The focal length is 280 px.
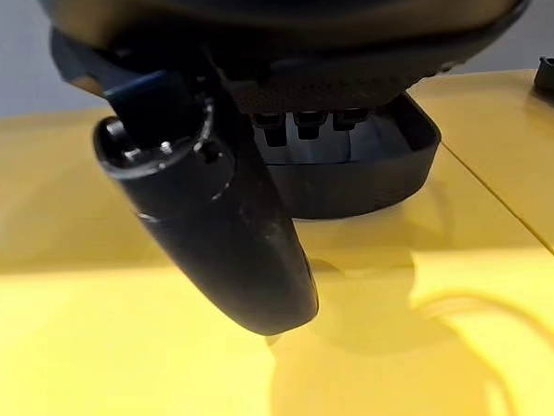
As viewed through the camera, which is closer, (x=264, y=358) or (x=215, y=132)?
(x=215, y=132)

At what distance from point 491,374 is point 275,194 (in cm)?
13.6

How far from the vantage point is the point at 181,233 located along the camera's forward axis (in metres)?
0.053

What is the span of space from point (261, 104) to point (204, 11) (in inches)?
1.25

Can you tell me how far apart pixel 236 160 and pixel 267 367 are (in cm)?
11.5

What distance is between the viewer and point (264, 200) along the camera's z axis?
0.202ft

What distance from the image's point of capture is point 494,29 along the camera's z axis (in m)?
0.047

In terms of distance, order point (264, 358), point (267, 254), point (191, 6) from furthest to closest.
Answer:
1. point (264, 358)
2. point (267, 254)
3. point (191, 6)

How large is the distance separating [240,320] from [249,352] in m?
0.076

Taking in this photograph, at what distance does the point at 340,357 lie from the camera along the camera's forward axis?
0.429 feet

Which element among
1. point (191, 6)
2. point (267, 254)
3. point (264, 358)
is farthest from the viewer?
point (264, 358)

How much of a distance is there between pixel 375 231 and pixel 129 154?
0.167 meters

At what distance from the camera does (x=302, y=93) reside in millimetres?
64

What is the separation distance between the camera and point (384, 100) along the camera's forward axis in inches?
2.77

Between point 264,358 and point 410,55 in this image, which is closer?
point 410,55

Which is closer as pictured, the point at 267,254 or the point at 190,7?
the point at 190,7

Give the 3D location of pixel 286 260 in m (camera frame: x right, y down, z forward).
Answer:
(0.002, 0.013, 0.069)

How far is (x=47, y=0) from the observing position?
4.0 centimetres

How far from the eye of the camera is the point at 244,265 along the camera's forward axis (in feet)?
0.201

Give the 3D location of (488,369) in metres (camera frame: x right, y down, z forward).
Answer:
(0.097, 0.074, 0.124)

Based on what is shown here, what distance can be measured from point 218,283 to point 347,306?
0.348ft

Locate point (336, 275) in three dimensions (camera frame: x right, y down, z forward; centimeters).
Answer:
(3.5, 3.9, 16.3)

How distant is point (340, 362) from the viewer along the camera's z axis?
12.9 cm
